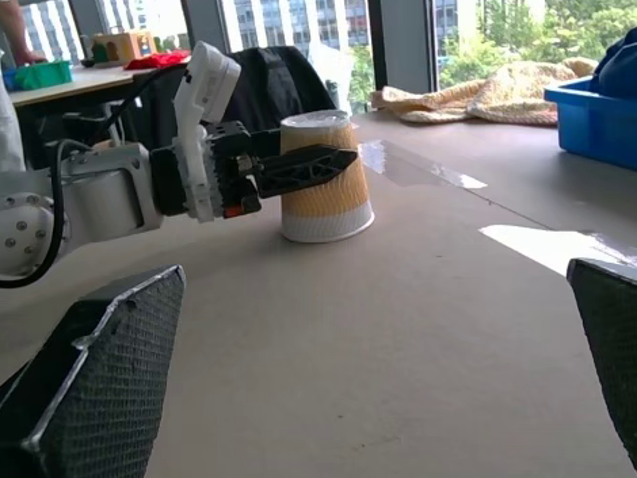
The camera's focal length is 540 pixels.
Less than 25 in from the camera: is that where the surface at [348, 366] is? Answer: Yep.
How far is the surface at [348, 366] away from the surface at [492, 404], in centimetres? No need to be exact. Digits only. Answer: 7
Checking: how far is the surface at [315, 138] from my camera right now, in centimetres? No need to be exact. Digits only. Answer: 37
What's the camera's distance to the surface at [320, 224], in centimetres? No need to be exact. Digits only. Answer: 39
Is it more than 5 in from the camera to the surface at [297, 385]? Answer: Yep.
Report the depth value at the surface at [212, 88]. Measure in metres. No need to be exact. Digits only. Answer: 0.34
